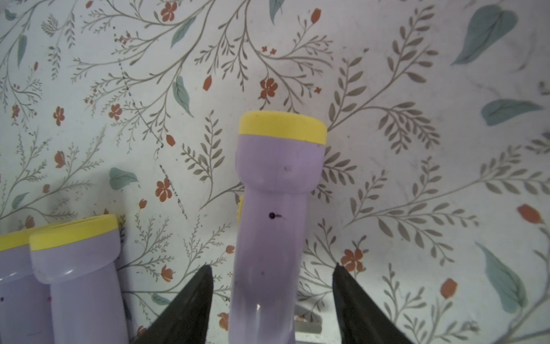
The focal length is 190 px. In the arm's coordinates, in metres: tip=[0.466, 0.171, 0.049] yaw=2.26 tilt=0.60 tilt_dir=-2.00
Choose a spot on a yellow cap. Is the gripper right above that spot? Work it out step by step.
Yellow cap: pixel (282, 127)
Where the gripper would land: (274, 277)
Error right in the image ≈ 0.008 m
Error up in the image ≈ 0.066 m
Image right, in the arm's axes = (cos(yaw), sin(yaw)) = (cos(2.26), sin(2.26)) = (-0.636, 0.772)
Image up, in the arm's axes = (-sin(yaw), cos(yaw)) = (-0.772, -0.636)
Move = error right × image right + error up × image up = 0.008 × (-0.636, 0.772) + 0.066 × (-0.772, -0.636) = (-0.056, -0.036) m
Goal = tip + move = (0.466, 0.171) + (-0.056, -0.036) = (0.410, 0.135) m
Distance to move = √((-0.056)² + (-0.036)²) = 0.067 m
Lined up (within 0.02 m)? 0.067 ≥ 0.02, so no
